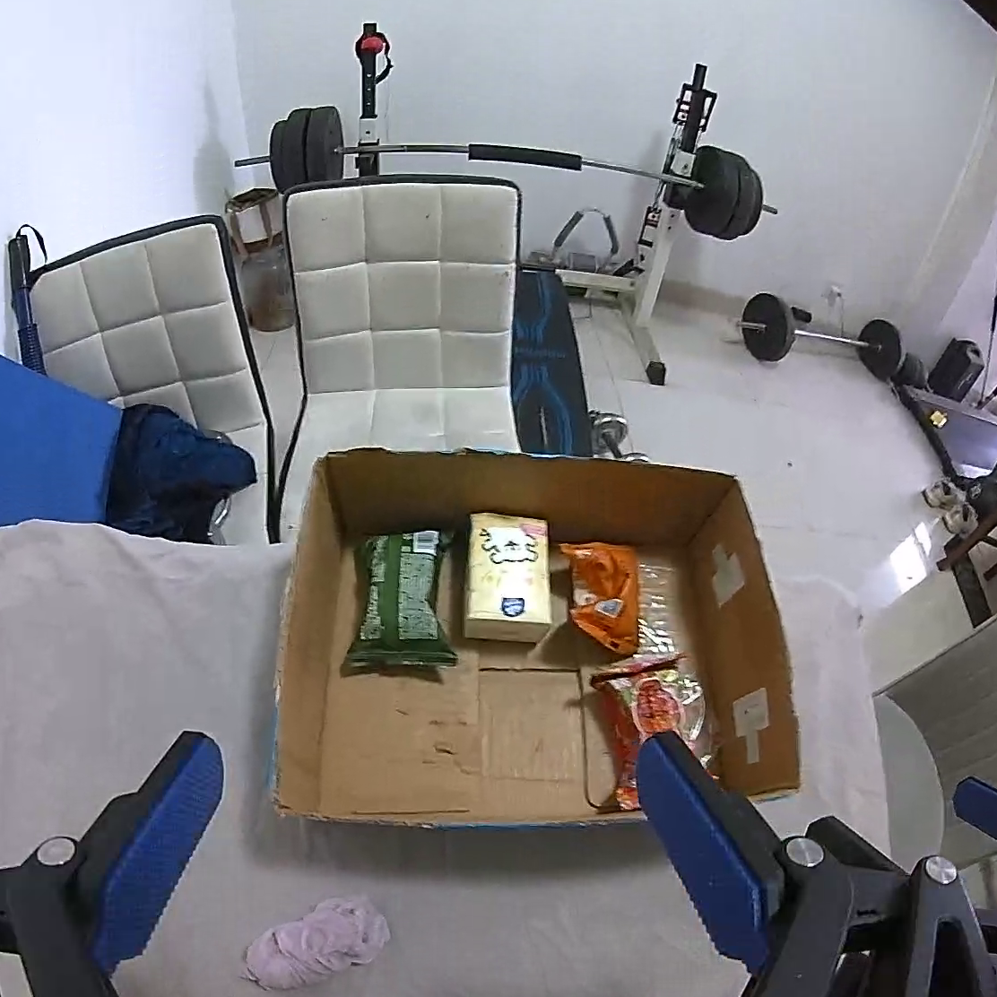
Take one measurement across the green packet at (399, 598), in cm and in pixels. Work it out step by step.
Physical span ~ 10.5 cm
Edges: (399, 534), (400, 665)
Span in pixels = sqrt((400 - 399)**2 + (665 - 534)**2) = 131 px
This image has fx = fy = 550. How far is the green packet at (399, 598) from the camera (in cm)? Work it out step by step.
Depth = focal length * physical span / span in pixels = 550 * 10.5 / 131 = 44.1 cm
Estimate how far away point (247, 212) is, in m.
1.44
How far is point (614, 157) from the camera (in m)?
1.45
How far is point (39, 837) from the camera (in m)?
0.35
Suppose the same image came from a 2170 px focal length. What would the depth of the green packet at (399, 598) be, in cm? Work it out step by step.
Depth = focal length * physical span / span in pixels = 2170 * 10.5 / 131 = 173.9 cm
